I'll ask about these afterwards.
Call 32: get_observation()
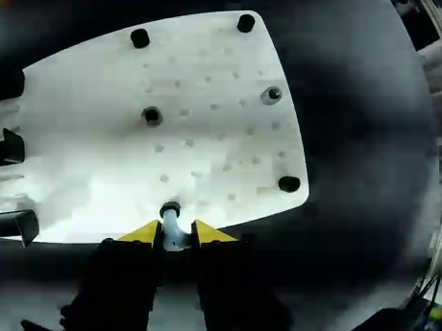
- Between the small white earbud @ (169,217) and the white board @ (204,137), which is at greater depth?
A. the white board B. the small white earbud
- A
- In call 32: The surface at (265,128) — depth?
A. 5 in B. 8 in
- A
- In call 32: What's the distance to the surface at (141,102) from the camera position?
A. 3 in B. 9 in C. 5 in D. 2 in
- C
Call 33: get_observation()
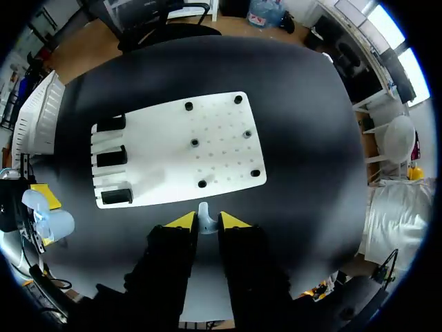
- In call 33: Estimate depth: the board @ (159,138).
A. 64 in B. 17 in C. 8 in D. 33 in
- C
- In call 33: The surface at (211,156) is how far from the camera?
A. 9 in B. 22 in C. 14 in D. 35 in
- A
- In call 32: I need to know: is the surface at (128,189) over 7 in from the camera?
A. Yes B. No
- B
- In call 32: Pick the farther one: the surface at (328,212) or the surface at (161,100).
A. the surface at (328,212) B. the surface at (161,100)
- A
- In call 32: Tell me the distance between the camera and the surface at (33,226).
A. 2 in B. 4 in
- B
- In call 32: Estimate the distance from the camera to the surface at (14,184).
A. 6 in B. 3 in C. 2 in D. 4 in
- D
